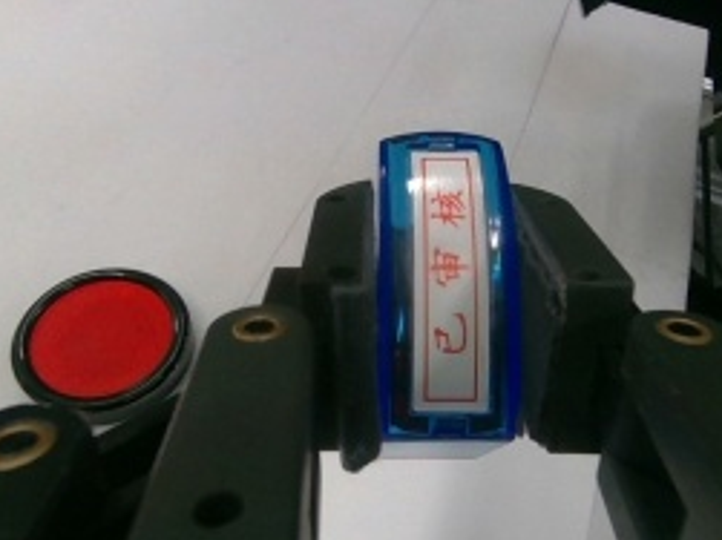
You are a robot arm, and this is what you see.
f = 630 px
| distance point (x=640, y=524) to point (x=450, y=67) (millimeters) | 374 |
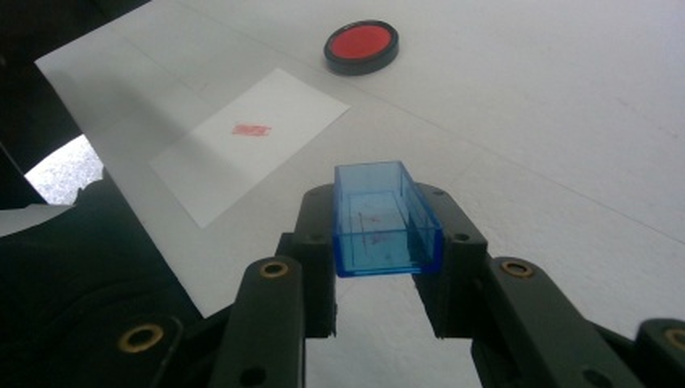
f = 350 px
| distance point (x=428, y=65) to point (x=496, y=372) (millimeters) | 277 |
